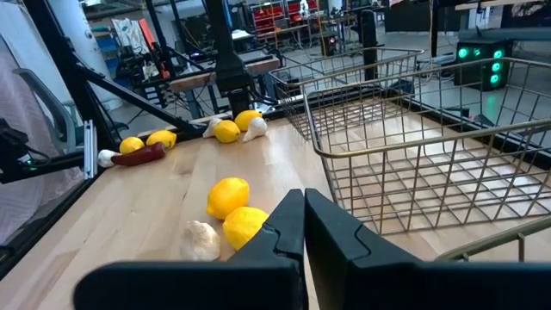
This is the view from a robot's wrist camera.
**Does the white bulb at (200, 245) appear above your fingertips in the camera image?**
no

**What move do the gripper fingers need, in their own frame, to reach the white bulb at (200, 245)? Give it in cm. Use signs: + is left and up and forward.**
(9.4, -14.7, 15.8)

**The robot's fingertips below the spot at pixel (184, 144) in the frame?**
yes

